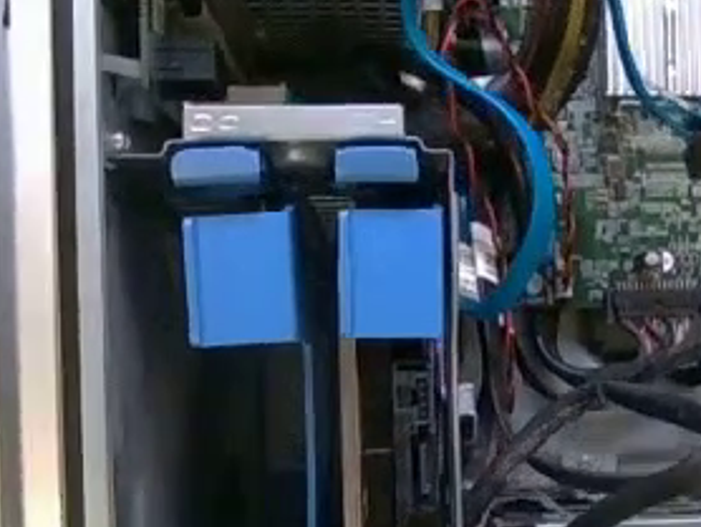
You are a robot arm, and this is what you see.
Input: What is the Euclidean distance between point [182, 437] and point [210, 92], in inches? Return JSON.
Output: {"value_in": 3.7}
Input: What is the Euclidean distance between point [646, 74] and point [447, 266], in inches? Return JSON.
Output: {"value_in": 6.5}
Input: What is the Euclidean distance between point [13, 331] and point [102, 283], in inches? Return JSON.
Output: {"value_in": 7.1}
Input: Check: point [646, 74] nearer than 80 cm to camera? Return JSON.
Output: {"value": true}
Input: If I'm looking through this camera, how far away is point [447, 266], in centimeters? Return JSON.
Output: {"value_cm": 20.8}
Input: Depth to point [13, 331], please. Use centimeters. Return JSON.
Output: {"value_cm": 36.0}
